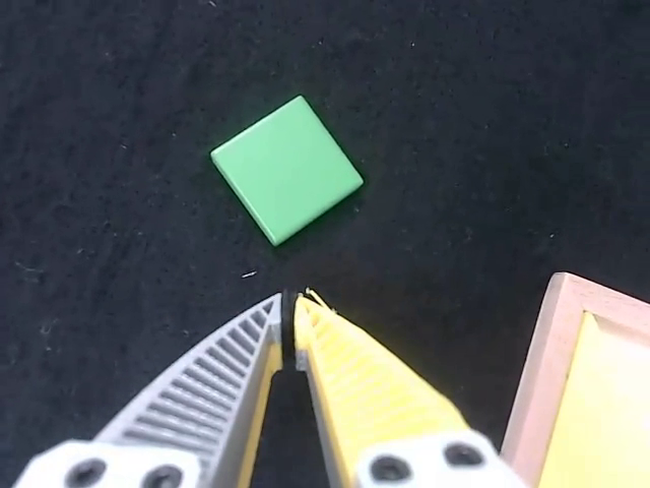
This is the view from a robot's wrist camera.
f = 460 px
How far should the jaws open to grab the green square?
35 millimeters

